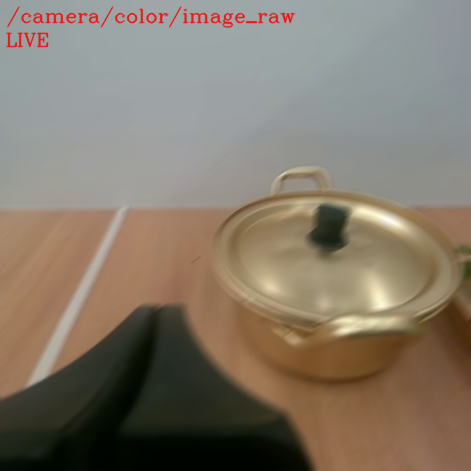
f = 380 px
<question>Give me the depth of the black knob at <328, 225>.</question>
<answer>26.2 centimeters</answer>
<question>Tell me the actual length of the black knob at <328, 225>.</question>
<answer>3.1 centimeters</answer>
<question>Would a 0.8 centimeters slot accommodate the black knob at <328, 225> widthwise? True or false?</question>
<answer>false</answer>
